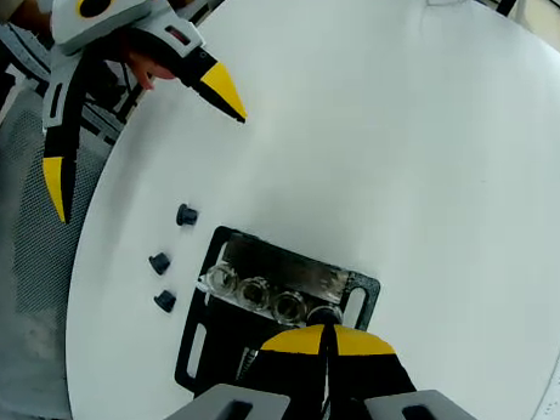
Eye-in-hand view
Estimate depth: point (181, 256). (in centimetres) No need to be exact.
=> 21 cm
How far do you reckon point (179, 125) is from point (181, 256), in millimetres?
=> 133 mm
